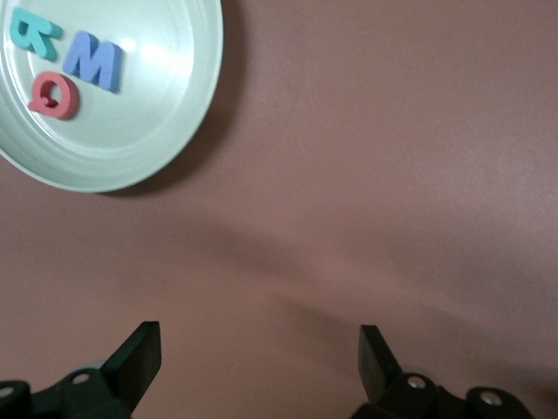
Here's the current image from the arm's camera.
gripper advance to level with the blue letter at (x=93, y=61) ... 0.08 m.
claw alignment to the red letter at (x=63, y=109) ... Left by 0.15 m, up by 0.13 m.
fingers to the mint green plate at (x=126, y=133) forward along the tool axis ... 0.09 m.
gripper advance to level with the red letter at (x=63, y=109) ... 0.09 m.
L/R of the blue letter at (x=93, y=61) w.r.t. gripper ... Left.
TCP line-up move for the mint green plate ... Left by 0.10 m, up by 0.11 m.
